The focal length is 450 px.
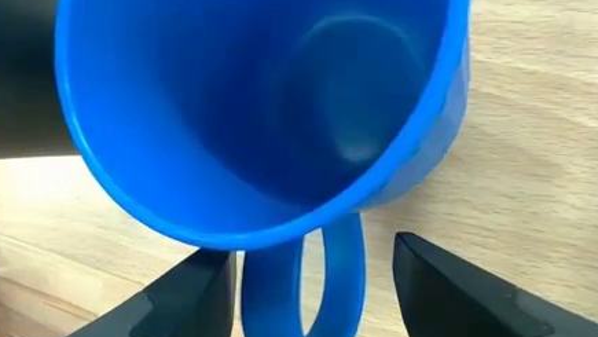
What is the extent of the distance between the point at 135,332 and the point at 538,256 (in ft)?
0.419

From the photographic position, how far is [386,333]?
0.520ft

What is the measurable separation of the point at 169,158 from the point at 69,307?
0.380m

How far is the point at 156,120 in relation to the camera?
112mm

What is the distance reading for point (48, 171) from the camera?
22.2cm

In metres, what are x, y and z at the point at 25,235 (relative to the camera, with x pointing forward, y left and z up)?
(0.228, 0.146, -0.036)

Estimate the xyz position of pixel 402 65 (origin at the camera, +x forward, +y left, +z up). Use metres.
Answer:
(0.140, -0.032, 0.032)

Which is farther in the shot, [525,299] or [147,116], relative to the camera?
[147,116]

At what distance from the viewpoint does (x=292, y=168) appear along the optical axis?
5.72 inches

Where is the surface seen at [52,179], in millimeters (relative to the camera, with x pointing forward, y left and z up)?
(220, 126, -6)

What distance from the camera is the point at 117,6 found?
10.3cm

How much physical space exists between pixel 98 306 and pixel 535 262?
375 millimetres

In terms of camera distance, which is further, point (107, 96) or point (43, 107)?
point (43, 107)

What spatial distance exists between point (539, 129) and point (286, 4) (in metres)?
0.088

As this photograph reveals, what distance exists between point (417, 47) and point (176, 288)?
0.332 ft

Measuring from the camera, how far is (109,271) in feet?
0.675

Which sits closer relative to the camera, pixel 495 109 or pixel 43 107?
pixel 43 107

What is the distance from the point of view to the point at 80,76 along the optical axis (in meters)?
0.095

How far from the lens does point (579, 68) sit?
0.140 meters

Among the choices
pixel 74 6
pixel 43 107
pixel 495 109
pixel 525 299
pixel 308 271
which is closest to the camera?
pixel 525 299

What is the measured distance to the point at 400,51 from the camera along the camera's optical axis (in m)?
0.140

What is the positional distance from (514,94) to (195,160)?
0.338 feet

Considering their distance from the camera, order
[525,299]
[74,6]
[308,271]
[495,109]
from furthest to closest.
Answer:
1. [308,271]
2. [495,109]
3. [74,6]
4. [525,299]
